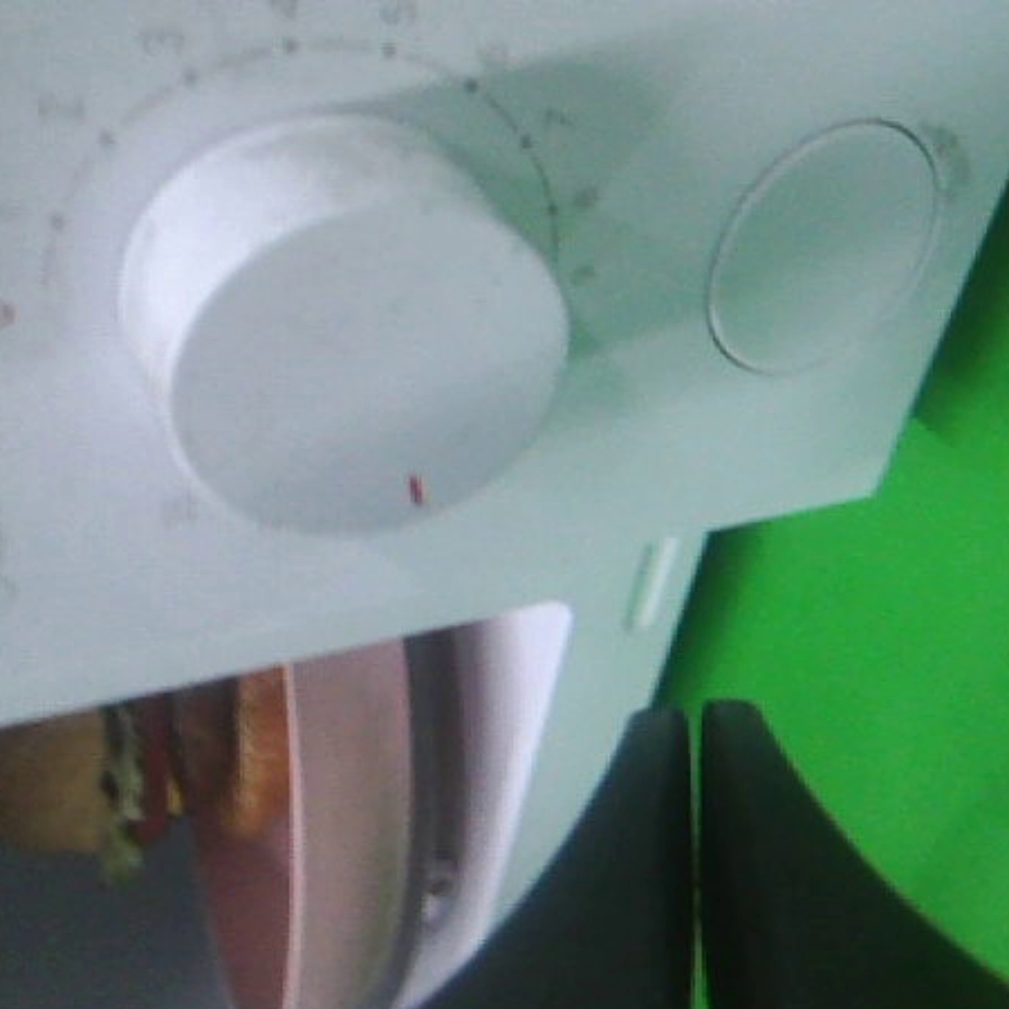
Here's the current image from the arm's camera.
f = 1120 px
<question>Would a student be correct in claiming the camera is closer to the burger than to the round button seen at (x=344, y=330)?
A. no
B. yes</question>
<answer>A</answer>
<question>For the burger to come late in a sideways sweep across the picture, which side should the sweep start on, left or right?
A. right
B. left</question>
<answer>A</answer>
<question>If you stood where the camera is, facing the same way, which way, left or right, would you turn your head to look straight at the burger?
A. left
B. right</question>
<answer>A</answer>
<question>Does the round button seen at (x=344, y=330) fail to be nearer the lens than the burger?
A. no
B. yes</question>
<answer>A</answer>
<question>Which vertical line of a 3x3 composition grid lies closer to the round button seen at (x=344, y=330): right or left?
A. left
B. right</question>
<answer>A</answer>
